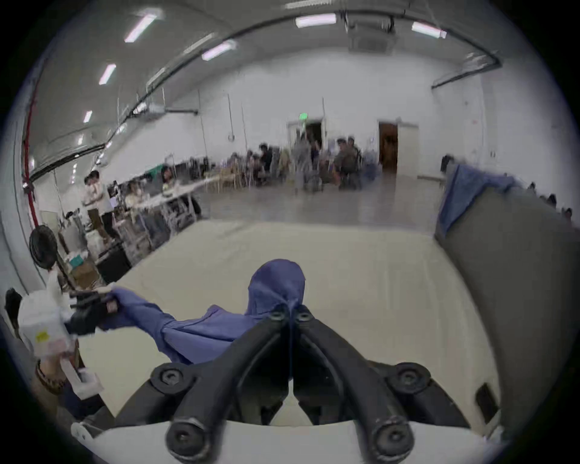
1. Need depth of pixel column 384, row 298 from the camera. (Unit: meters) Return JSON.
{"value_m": 0.587}
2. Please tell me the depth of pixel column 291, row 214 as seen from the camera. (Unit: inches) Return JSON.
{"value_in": 114.2}
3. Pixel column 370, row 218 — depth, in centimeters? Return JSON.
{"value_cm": 252.5}
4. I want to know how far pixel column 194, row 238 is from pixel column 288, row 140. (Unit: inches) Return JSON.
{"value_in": 249.5}
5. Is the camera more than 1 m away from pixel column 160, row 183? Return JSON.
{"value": true}
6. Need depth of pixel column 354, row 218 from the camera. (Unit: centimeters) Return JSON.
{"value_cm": 257.4}
